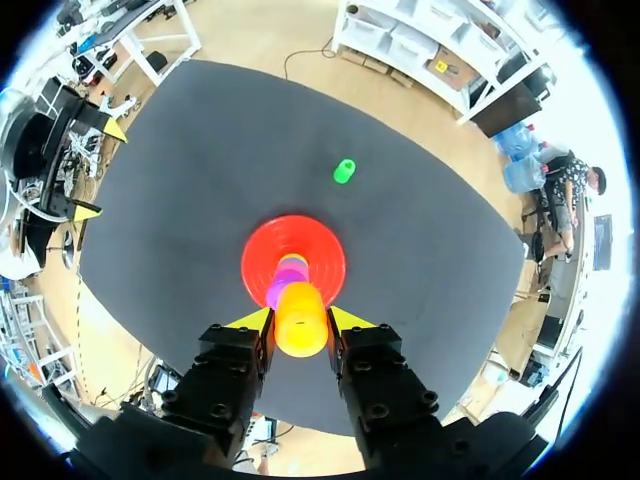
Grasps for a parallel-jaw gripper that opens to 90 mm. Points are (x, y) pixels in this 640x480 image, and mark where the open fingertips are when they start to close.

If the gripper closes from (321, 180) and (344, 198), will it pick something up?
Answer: No

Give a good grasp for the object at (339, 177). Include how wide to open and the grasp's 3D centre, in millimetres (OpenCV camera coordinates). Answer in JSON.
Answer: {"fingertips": [[331, 165], [354, 181]], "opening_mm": 46, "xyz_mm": [57, -100, 337]}

